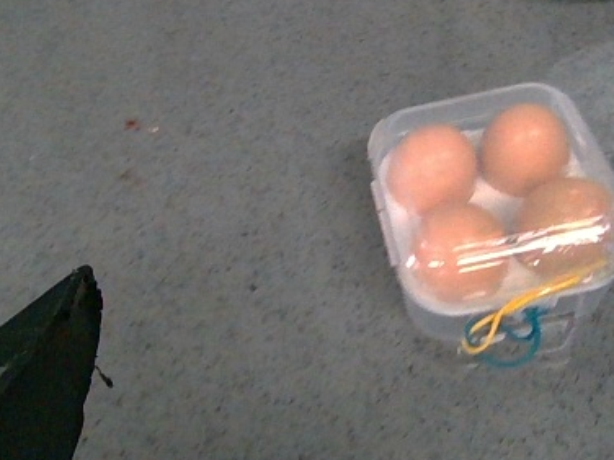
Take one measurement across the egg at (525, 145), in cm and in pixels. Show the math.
Real size: about 4.3 cm
Edge pixels: (482, 171), (562, 124)
Size in pixels = sqrt((562 - 482)^2 + (171 - 124)^2) = 93 px
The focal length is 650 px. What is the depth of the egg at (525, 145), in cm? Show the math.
Distance = focal length * real size / size in pixels = 650 * 4.3 / 93 = 30.1 cm
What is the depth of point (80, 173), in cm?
40.2
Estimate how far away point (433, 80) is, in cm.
40.9
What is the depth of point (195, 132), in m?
0.410
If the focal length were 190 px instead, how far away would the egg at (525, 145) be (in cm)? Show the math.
Distance = focal length * real size / size in pixels = 190 * 4.3 / 93 = 8.8 cm
